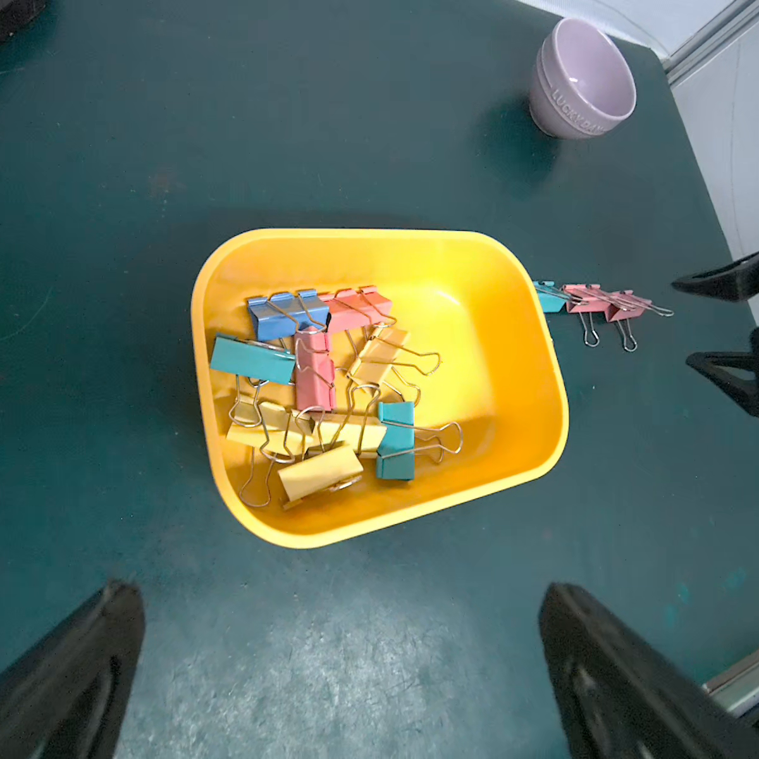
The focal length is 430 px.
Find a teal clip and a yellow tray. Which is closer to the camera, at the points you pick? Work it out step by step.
Teal clip: at (397, 467), depth ≈ 29.1 cm
Yellow tray: at (456, 283), depth ≈ 34.1 cm
Comparison: 29.1 < 34.1
Closer to the camera: teal clip
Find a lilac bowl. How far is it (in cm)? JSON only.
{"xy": [570, 85], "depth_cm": 39.6}
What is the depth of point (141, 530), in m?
0.237
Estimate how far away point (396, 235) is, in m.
0.272
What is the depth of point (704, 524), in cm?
40.9
